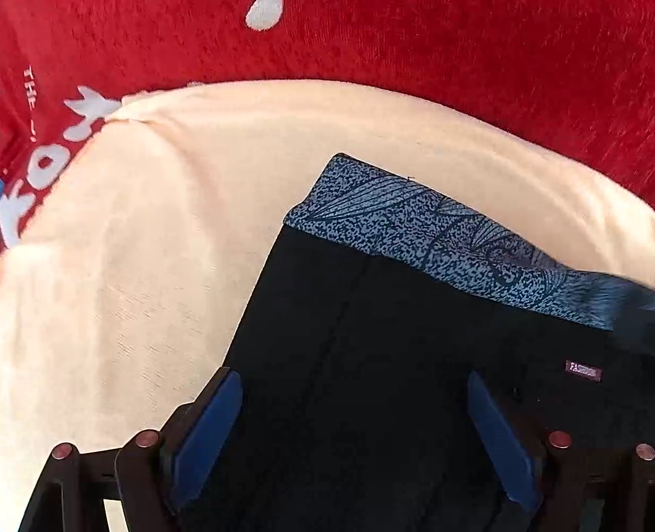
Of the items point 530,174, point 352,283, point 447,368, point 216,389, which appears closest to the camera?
point 216,389

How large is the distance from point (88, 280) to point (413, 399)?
26.3cm

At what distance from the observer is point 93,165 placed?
31.5 centimetres

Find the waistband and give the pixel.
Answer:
(401,217)

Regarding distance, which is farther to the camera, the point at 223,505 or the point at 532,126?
the point at 532,126

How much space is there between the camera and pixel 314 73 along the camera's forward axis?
210 mm

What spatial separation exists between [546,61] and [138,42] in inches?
12.53

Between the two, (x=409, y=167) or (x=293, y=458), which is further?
(x=409, y=167)

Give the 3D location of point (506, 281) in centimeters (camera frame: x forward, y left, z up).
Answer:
(15.3, -9.2, -0.7)

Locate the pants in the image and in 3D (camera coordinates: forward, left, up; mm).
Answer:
[401,372], at (140, -33, -48)

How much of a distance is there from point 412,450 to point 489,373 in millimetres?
51

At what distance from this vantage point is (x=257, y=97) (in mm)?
256

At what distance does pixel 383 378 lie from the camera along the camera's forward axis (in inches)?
5.51

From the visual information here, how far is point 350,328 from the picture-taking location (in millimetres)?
154

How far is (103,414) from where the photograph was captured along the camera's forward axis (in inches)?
7.00

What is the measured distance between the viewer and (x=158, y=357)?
0.189 m

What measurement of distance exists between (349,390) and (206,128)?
260 mm

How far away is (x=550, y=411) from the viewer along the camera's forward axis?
0.389 ft

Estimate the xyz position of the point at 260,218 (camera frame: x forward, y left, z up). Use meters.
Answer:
(0.222, 0.046, 0.033)
